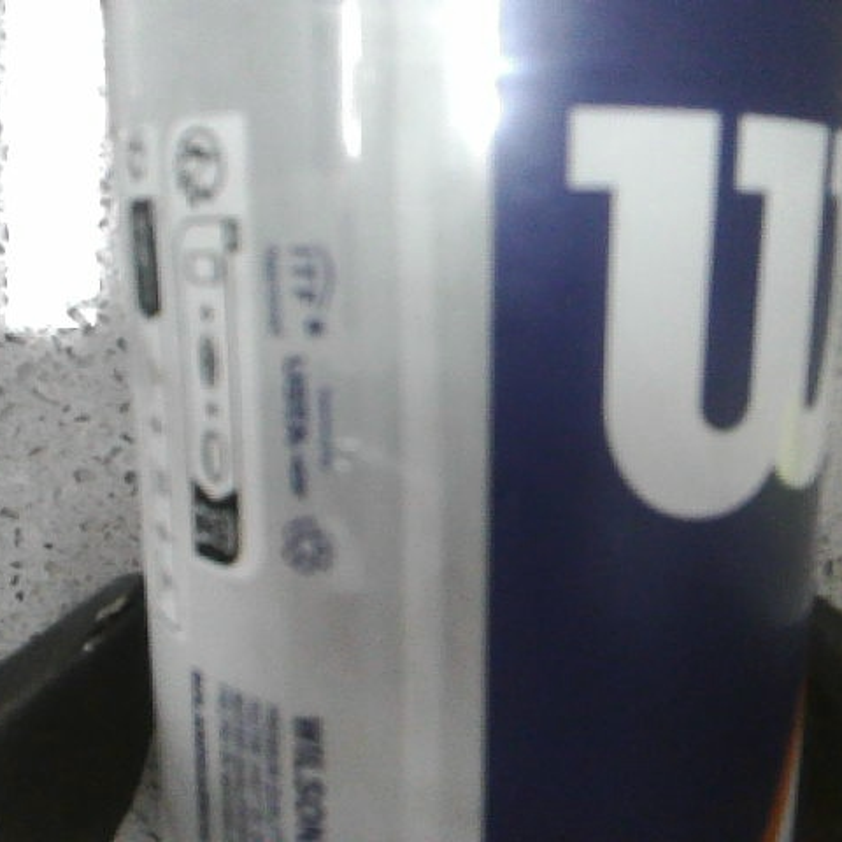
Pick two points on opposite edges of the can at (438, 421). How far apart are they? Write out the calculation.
Real size ≈ 6.0 cm
Endpoints: (139, 421), (823, 421)
Size in pixels = 823 − 139 = 684 px
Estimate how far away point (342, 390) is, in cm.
6.4
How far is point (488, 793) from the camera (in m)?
0.069
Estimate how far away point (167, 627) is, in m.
0.080
